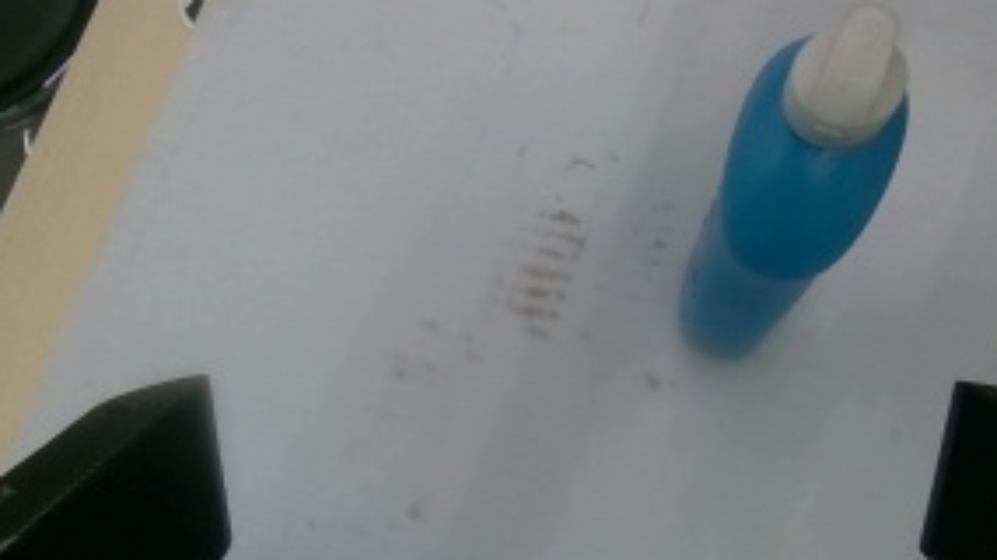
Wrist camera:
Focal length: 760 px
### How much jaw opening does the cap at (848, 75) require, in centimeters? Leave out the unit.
3.0

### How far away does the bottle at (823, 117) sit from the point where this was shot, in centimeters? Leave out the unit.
22.1

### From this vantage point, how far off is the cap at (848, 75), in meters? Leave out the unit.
0.215

